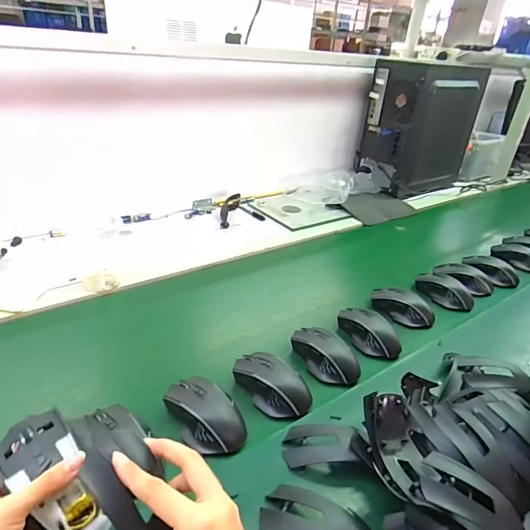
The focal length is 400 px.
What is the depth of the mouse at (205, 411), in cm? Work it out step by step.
Opposite edges: (189, 378), (230, 455)
Actual size: about 10.7 cm
Size in the image = sqrt((230 - 189)^2 + (455 - 378)^2) = 87 px
Depth = focal length * actual size / size in the image = 400 * 10.7 / 87 = 49.2 cm
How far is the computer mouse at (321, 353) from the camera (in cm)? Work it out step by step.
Opposite edges: (301, 328), (352, 386)
Actual size: about 11.7 cm
Size in the image = sqrt((352 - 301)^2 + (386 - 328)^2) = 77 px
Depth = focal length * actual size / size in the image = 400 * 11.7 / 77 = 60.8 cm
